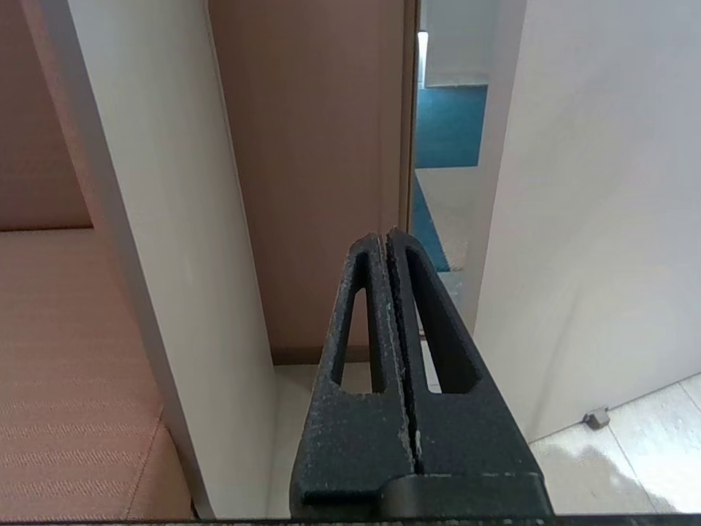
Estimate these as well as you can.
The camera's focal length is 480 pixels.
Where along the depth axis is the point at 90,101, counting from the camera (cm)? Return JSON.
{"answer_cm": 32.5}

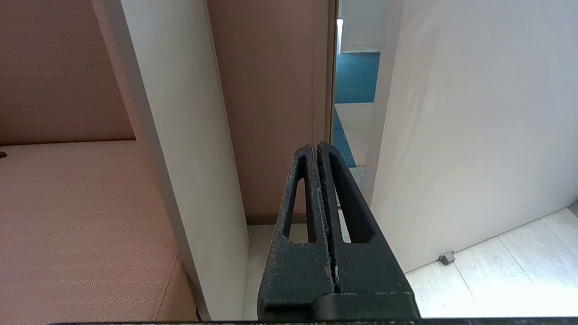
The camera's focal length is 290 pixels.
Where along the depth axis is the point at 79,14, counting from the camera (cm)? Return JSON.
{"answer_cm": 61.0}

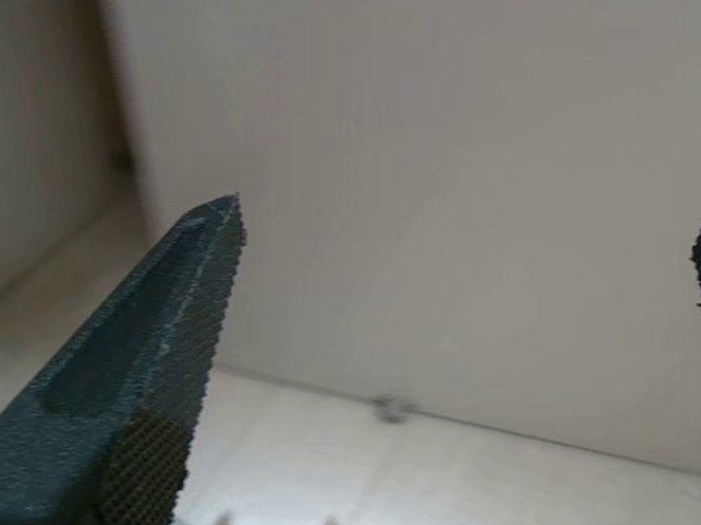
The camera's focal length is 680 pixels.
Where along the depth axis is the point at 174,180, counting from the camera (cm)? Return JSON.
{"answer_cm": 73.1}

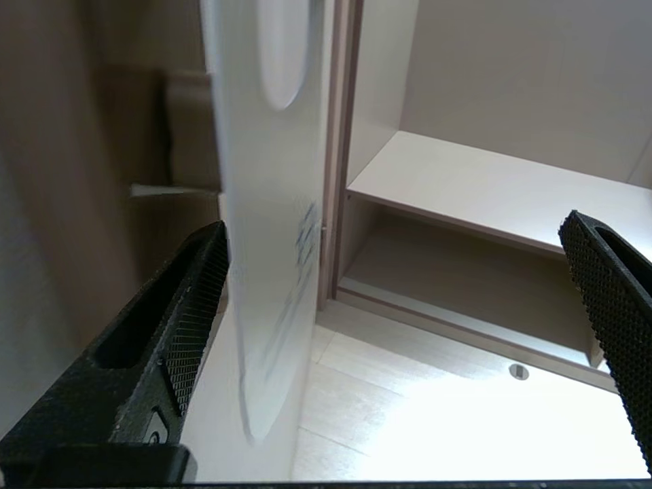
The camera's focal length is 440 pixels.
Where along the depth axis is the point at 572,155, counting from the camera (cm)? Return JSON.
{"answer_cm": 124.8}

